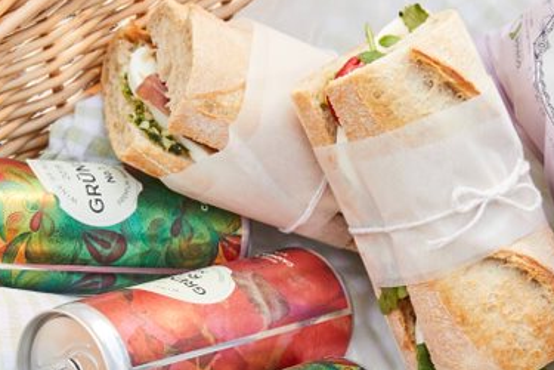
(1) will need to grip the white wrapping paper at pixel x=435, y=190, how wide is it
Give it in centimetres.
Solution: 7.0 centimetres
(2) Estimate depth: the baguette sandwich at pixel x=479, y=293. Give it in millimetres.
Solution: 779 millimetres
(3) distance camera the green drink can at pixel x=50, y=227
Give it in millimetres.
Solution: 788 millimetres
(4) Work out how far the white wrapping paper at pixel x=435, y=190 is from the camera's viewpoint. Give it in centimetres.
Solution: 78.1 centimetres
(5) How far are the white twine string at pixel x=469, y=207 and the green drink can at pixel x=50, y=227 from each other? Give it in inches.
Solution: 6.3 inches
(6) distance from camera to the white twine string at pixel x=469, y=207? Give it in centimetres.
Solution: 77.8 centimetres
